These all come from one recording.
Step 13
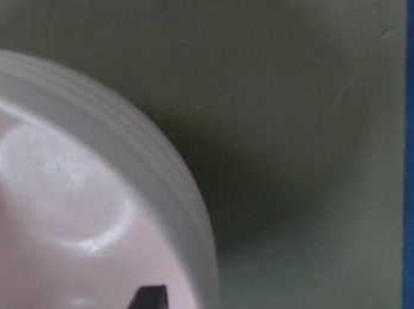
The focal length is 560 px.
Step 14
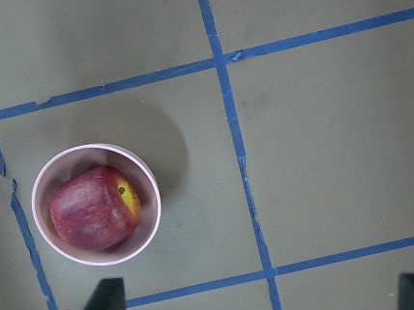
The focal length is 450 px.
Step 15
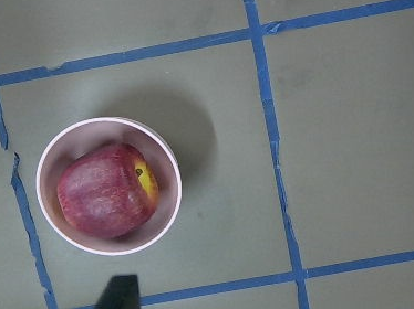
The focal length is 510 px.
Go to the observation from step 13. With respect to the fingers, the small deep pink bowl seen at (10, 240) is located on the left.
